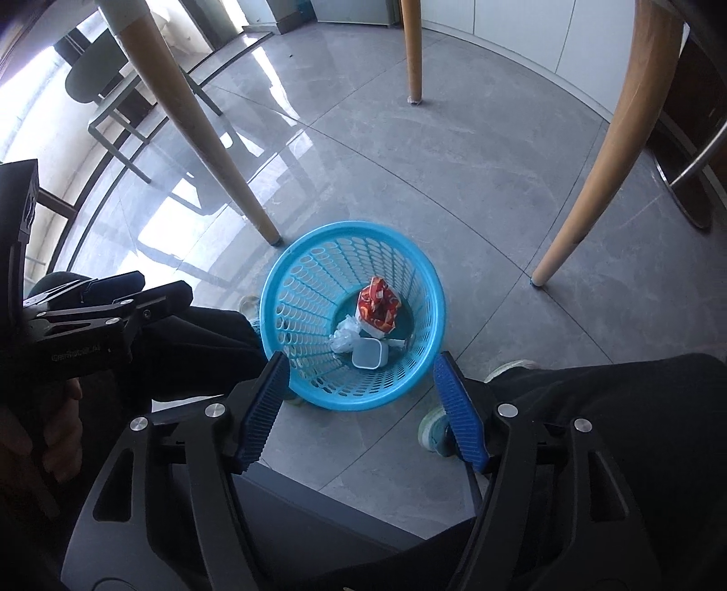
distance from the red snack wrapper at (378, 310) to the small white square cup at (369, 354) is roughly 9.1 cm
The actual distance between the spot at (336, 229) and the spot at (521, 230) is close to 47.9 cm.
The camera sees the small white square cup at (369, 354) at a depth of 55.1 cm.
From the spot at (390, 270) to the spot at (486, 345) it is 27.8 cm.
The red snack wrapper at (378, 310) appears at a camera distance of 56.7 cm.
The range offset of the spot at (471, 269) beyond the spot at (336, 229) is 19.3 cm.
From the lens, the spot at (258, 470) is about 18.7 cm away.
